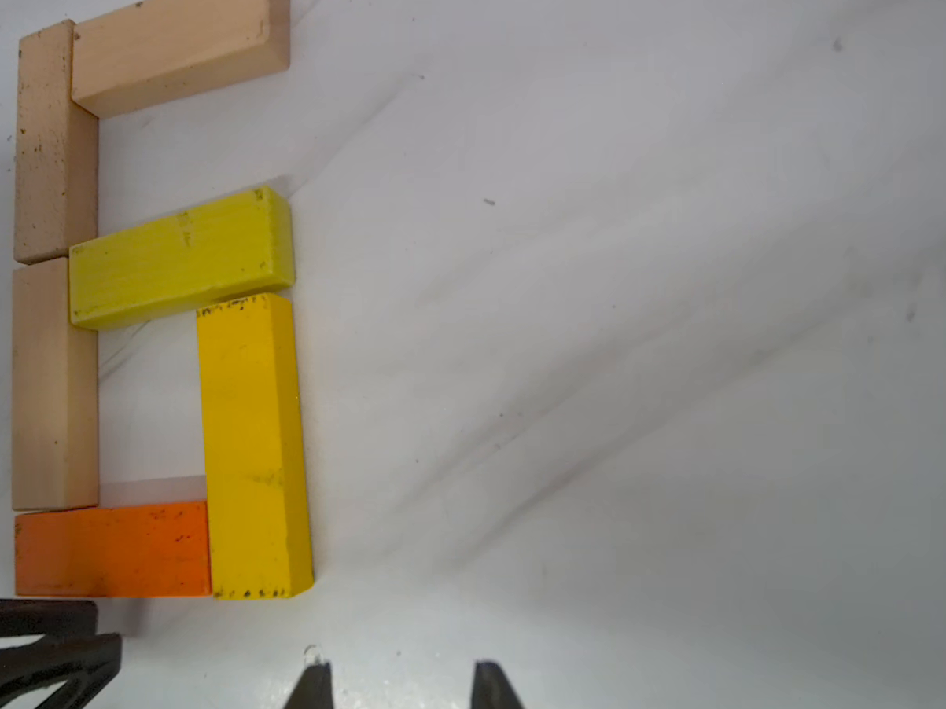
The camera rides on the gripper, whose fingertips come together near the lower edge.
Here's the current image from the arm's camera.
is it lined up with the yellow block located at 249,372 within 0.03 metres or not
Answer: No.
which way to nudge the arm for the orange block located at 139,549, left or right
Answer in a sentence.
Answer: The lateral correction needed for the orange block located at 139,549 is to the left.
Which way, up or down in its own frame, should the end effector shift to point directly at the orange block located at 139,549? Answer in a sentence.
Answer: For pointing at the orange block located at 139,549, the required vertical shift in the gripper frame is down.
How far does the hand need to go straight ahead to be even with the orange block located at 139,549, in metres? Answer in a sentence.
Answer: Along the tool axis, the orange block located at 139,549 sits beyond the tool tip by 0.078 metres.
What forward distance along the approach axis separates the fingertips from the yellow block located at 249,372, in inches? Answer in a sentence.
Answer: Projected onto the approach axis, the distance from the fingertips to the yellow block located at 249,372 comes to 3.7 inches.
